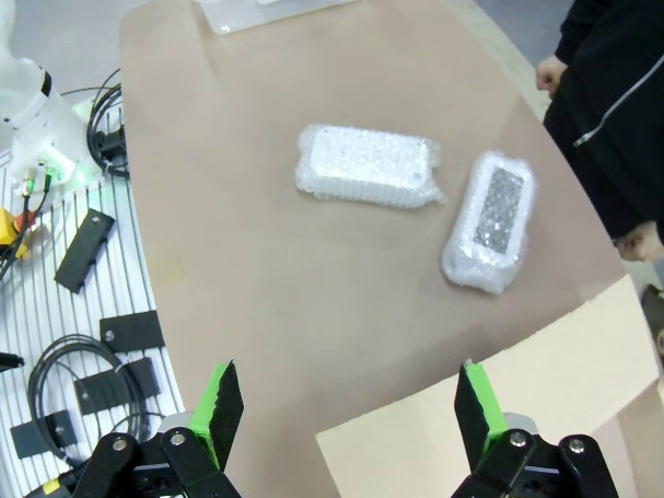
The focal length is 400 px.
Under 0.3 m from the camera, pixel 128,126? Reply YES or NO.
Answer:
NO
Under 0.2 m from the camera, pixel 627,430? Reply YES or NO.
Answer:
NO
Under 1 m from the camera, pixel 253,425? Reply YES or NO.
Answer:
YES
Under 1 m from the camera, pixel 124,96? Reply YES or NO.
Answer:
YES
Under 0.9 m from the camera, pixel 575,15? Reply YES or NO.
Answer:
YES
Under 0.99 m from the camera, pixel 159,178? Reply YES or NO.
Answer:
YES
